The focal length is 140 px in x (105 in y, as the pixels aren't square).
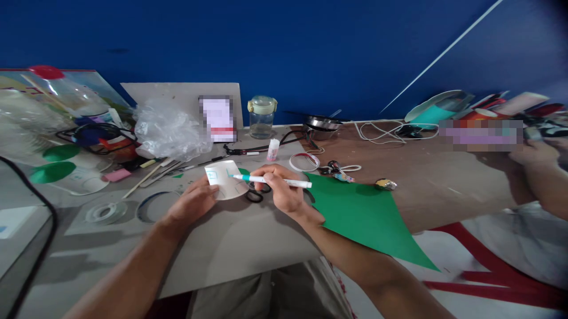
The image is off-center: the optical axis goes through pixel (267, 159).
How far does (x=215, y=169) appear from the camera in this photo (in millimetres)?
230

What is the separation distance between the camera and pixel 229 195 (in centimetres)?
24.0

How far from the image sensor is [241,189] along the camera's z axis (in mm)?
248

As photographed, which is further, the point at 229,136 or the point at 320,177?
the point at 229,136

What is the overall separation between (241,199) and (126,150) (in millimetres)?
322

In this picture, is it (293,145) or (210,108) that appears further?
(293,145)

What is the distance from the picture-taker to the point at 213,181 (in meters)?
0.238

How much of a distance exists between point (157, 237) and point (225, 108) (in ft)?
1.347

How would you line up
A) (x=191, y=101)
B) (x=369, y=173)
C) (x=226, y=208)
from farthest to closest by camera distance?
(x=369, y=173), (x=191, y=101), (x=226, y=208)

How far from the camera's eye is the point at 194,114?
366mm

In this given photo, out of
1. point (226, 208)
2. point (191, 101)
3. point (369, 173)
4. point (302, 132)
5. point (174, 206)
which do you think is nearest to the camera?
point (174, 206)

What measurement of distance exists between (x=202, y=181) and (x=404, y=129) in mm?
773

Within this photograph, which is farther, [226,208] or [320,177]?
[320,177]

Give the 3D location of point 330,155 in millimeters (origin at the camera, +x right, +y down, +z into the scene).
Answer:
(201, -19, 452)

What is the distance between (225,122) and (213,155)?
130 millimetres

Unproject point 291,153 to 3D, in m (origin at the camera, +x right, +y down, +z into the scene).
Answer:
(0.070, -0.025, 0.434)

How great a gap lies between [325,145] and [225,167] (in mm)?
371

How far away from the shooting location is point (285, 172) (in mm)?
211

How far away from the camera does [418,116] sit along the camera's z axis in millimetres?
612

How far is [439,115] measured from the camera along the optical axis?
0.568 meters

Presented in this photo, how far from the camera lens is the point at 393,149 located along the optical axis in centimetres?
50.0

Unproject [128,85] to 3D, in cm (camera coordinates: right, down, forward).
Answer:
(-31.3, -22.1, 31.6)

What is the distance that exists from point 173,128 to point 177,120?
0.213 feet
